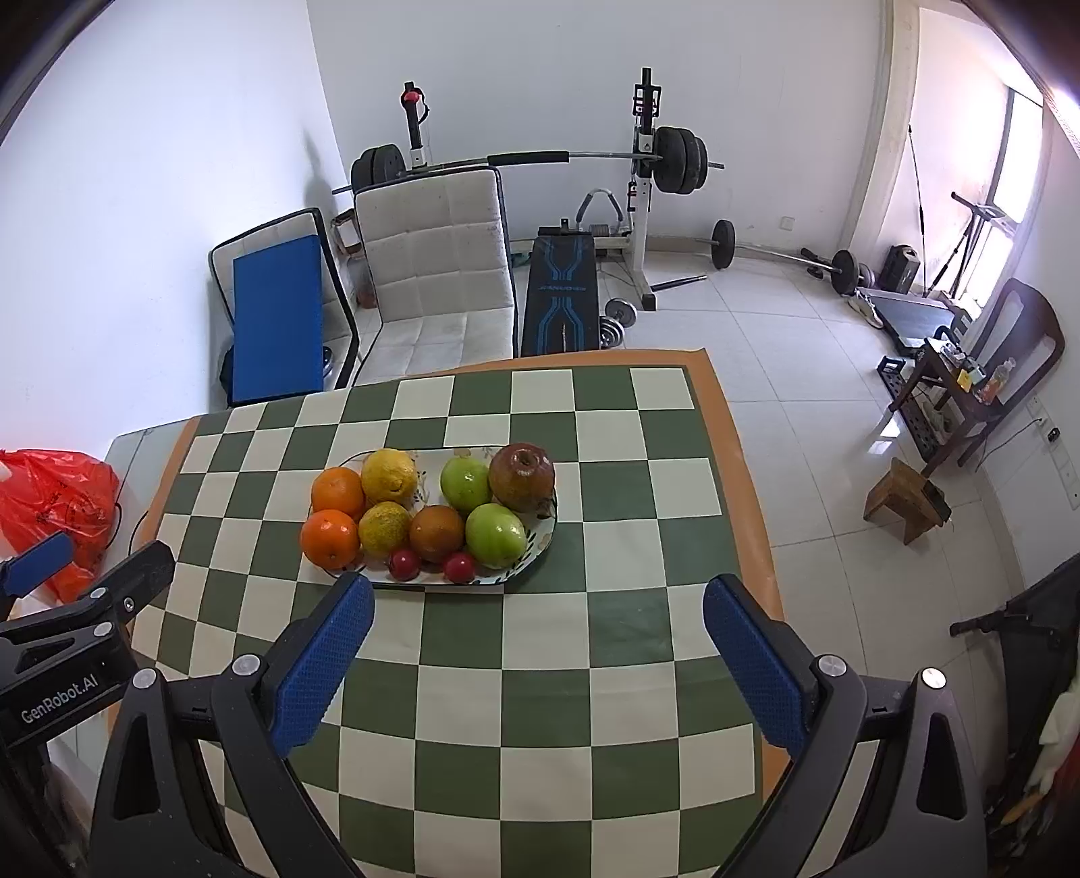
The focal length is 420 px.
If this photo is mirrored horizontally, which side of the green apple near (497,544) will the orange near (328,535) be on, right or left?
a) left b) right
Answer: b) right
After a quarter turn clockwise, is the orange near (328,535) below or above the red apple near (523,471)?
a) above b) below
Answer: a) above
